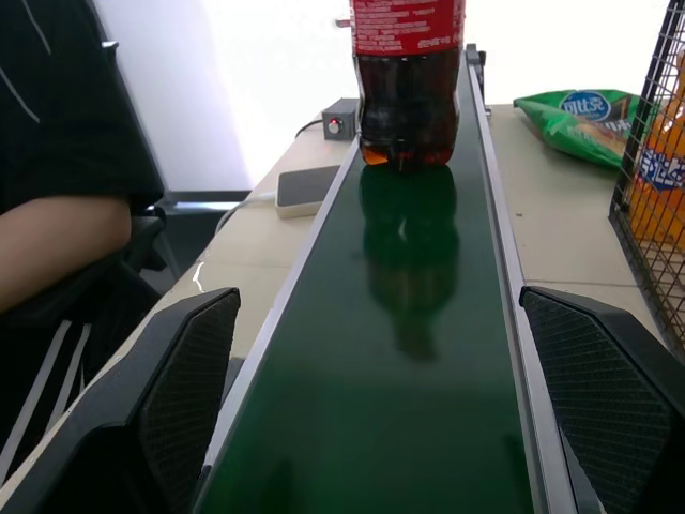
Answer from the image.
Q1. Give the pixel coordinates of a bottle.
A1. (407,80)

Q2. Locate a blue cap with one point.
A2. Not found.

